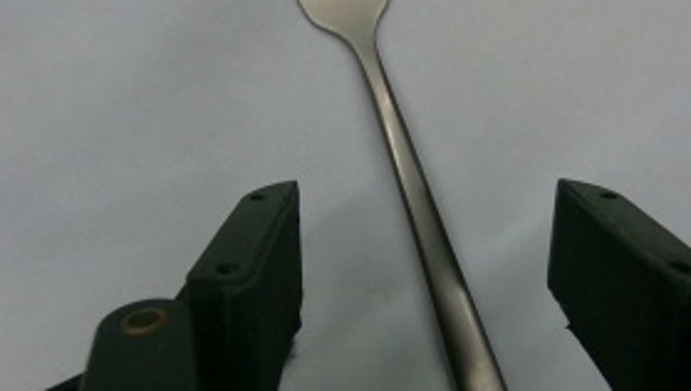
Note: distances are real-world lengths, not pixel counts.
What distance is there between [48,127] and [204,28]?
0.043 m

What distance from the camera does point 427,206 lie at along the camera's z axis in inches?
5.04

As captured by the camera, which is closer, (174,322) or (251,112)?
(174,322)

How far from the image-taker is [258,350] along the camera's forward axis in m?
0.072

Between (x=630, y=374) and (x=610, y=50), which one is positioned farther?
(x=610, y=50)

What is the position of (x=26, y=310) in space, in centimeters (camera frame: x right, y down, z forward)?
(-7.4, 2.7, 13.0)

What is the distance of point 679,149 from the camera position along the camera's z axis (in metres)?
0.128

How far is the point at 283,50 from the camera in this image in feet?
0.429

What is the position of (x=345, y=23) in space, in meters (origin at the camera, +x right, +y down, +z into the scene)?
(0.000, -0.042, 0.130)

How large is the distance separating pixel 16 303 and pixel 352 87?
0.093 m

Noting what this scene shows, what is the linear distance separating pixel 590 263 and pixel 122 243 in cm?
10.2

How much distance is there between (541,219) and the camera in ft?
0.421

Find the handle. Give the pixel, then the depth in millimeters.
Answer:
[442,268], 127 millimeters

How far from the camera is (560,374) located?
4.99 inches

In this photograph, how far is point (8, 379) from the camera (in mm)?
129

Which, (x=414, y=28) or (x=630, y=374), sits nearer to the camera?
(x=630, y=374)

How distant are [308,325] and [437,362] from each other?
3.2 cm

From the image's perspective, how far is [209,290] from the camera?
0.227ft
